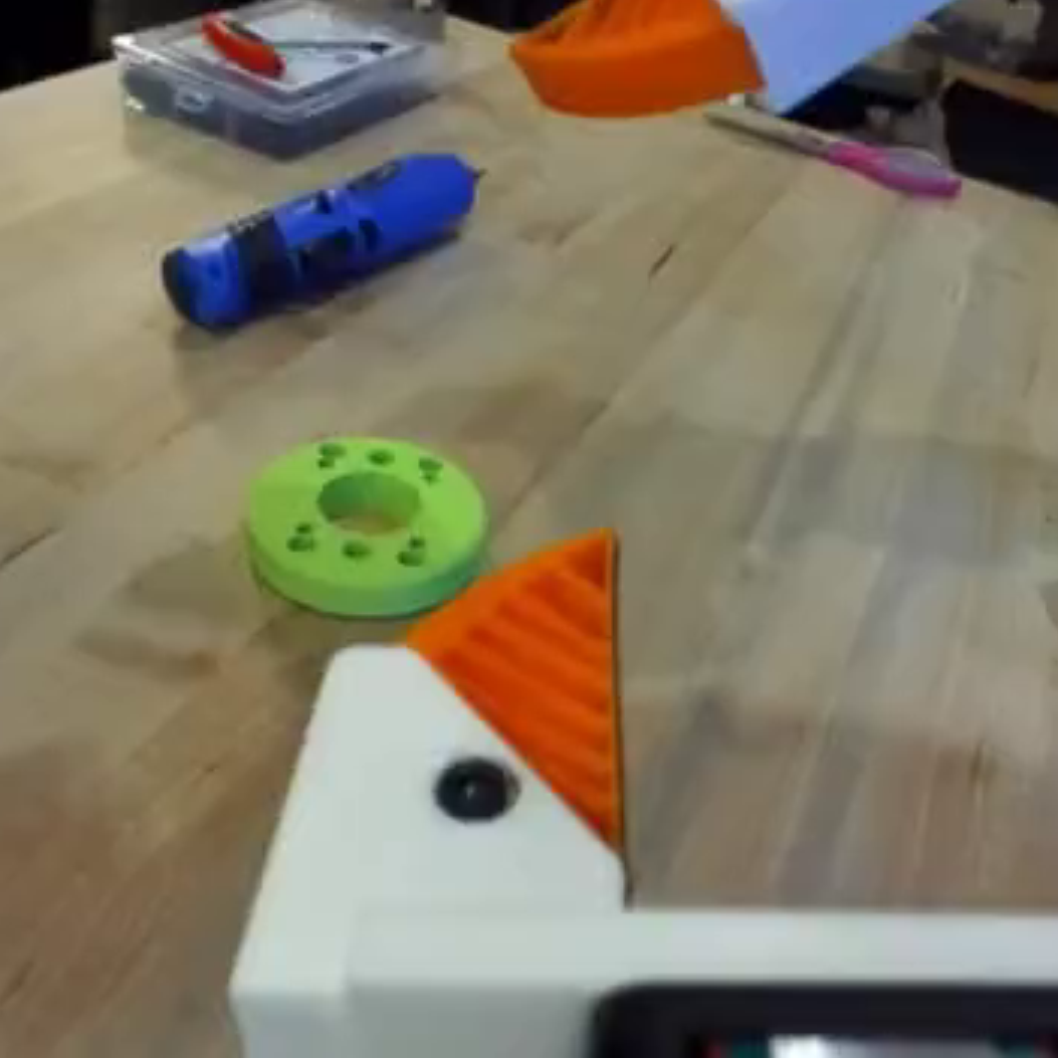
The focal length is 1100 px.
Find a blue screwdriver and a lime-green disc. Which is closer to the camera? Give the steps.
Blue screwdriver: at (299, 248), depth ~ 53.2 cm
Lime-green disc: at (366, 504), depth ~ 42.6 cm
Comparison: 42.6 < 53.2
Closer to the camera: lime-green disc
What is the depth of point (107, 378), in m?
0.471
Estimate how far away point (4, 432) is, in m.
0.432
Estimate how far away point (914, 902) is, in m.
0.341
